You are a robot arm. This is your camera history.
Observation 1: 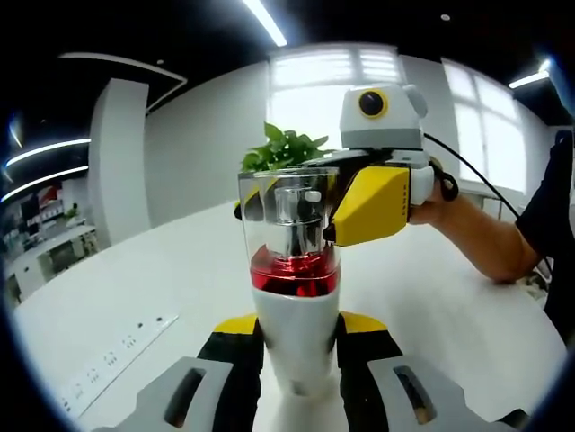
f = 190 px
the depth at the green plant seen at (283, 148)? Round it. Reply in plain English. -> The green plant seen at (283, 148) sits 67 cm from the camera.
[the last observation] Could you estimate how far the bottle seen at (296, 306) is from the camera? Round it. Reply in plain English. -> As far as I can tell, the bottle seen at (296, 306) is 7 cm from the camera.
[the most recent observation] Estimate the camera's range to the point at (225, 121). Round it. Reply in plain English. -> The range from the camera to the point at (225, 121) is 220 cm.
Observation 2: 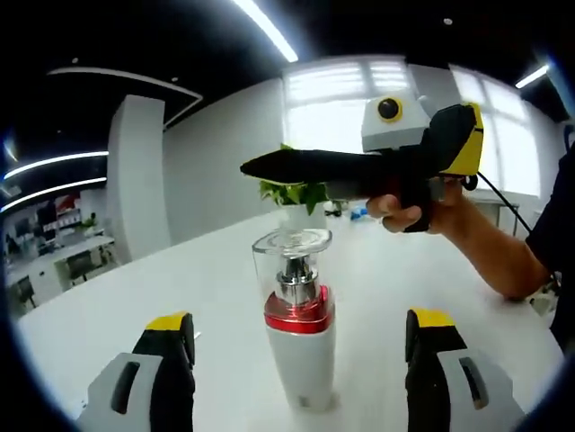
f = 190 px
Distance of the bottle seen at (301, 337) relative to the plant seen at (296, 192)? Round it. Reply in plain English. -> The plant seen at (296, 192) and the bottle seen at (301, 337) are 59 cm apart.
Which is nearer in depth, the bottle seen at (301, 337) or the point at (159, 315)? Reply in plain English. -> Of the two, the bottle seen at (301, 337) and the point at (159, 315), the one nearest the camera is the bottle seen at (301, 337).
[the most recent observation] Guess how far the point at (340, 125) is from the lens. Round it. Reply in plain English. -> The camera is separated from the point at (340, 125) by 203 cm.
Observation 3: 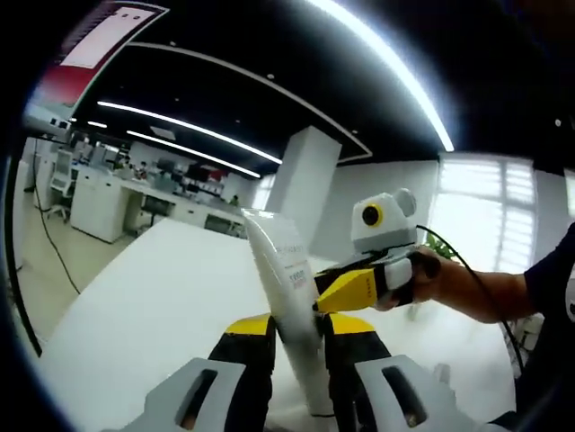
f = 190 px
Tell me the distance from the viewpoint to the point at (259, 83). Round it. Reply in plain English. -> The estimated depth of the point at (259, 83) from the camera is 222 cm.
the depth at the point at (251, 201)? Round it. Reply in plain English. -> The camera's distance to the point at (251, 201) comes out to 564 cm.
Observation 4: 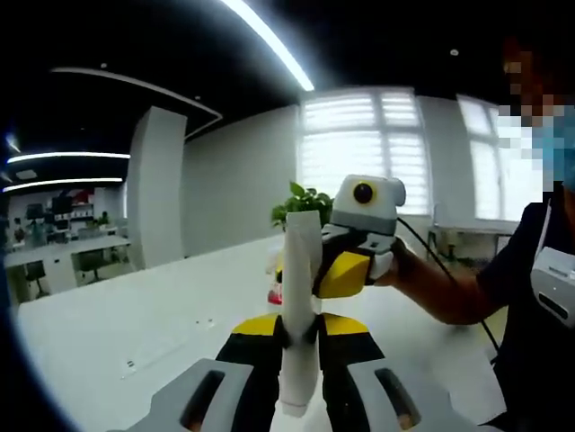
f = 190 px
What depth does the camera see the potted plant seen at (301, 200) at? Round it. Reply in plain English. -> The potted plant seen at (301, 200) lies at roughly 93 cm from the camera.
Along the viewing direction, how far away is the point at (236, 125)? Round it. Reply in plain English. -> Along the camera's viewing axis, the point at (236, 125) is 286 cm out.
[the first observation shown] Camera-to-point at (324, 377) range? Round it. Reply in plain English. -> As far as I can tell, the point at (324, 377) is 9 cm from the camera.
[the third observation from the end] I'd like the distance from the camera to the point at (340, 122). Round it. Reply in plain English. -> Seen from the camera, the point at (340, 122) lies at a depth of 203 cm.
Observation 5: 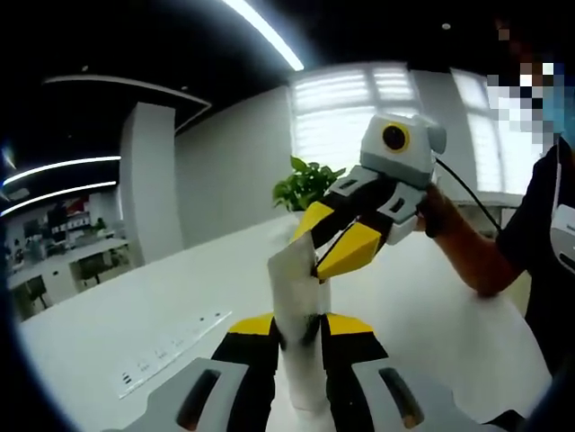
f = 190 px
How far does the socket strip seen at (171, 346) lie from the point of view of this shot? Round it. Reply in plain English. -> The socket strip seen at (171, 346) has a depth from the camera of 22 cm.
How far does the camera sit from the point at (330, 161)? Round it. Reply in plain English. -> The range from the camera to the point at (330, 161) is 228 cm.
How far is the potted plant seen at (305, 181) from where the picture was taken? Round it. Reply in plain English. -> The estimated depth of the potted plant seen at (305, 181) from the camera is 82 cm.
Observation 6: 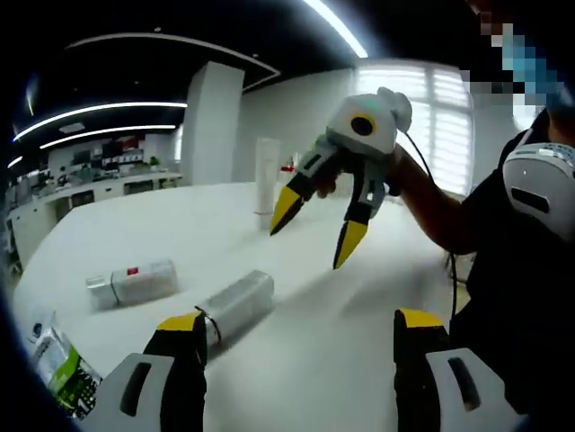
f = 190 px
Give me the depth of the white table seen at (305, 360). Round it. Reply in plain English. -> The white table seen at (305, 360) has a depth from the camera of 12 cm.
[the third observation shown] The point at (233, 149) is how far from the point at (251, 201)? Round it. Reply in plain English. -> A string stretched from the point at (251, 201) to the point at (233, 149) would measure 166 cm.
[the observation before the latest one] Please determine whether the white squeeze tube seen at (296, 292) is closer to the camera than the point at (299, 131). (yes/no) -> Yes.
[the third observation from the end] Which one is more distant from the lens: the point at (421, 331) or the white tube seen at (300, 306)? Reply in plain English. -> In terms of distance to the camera, between the point at (421, 331) and the white tube seen at (300, 306) the larger belongs to the point at (421, 331).
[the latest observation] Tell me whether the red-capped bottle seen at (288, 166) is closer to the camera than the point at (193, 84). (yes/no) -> Yes.
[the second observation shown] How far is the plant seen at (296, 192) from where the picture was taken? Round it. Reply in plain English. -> The plant seen at (296, 192) is at a depth of 65 cm.
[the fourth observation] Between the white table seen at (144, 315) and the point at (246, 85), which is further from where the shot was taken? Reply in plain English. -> Given the point at (246, 85) and the white table seen at (144, 315), the farther one from the lens is the point at (246, 85).
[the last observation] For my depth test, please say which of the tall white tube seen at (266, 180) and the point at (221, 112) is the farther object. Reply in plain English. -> Between the tall white tube seen at (266, 180) and the point at (221, 112), the greater distance from the camera belongs to the point at (221, 112).
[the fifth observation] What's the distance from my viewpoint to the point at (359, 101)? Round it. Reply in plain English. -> As far as I can tell, the point at (359, 101) is 198 cm from the camera.
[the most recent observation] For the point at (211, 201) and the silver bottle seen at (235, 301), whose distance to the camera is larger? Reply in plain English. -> Comparing how far the point at (211, 201) and the silver bottle seen at (235, 301) are from the camera, the farther is the point at (211, 201).
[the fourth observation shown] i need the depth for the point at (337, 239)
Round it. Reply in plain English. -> Along the camera's viewing axis, the point at (337, 239) is 20 cm out.
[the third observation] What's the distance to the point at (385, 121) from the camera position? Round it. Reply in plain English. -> Along the camera's viewing axis, the point at (385, 121) is 228 cm out.
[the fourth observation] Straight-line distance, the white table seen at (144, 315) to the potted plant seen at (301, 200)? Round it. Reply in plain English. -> In the real scene, the white table seen at (144, 315) and the potted plant seen at (301, 200) are separated by 82 cm, point to point.
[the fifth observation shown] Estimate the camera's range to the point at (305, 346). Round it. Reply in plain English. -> The camera sees the point at (305, 346) at a depth of 10 cm.
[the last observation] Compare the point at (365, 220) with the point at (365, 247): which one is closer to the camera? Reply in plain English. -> Weighing the point at (365, 220) against the point at (365, 247) for camera distance, the nearer is the point at (365, 220).
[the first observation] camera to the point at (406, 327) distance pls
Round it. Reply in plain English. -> From where the picture was taken, the point at (406, 327) is about 18 cm away.
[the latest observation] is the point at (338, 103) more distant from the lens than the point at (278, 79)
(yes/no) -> No.
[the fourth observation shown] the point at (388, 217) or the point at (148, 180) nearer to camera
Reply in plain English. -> In the comparison between the point at (388, 217) and the point at (148, 180), the closer to the camera is the point at (388, 217).
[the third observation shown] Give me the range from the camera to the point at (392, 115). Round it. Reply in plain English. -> The point at (392, 115) lies at roughly 211 cm from the camera.
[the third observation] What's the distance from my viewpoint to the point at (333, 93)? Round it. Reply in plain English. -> The point at (333, 93) lies at roughly 210 cm from the camera.
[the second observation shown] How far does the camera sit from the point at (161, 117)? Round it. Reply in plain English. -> The picture puts the point at (161, 117) at a depth of 188 cm.
